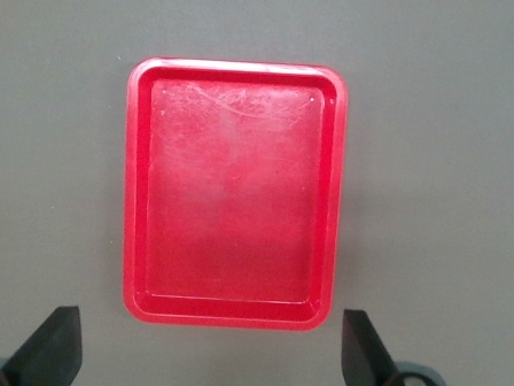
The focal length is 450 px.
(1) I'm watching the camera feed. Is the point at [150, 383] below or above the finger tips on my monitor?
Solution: The point at [150, 383] appears below the finger tips in the image.
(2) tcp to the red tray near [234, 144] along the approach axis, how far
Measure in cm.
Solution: About 41.0 cm along the axis.
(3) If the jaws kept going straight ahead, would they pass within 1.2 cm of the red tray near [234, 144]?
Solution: no
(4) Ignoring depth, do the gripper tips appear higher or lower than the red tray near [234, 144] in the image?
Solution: In the image, the gripper tips appear lower than the red tray near [234, 144].
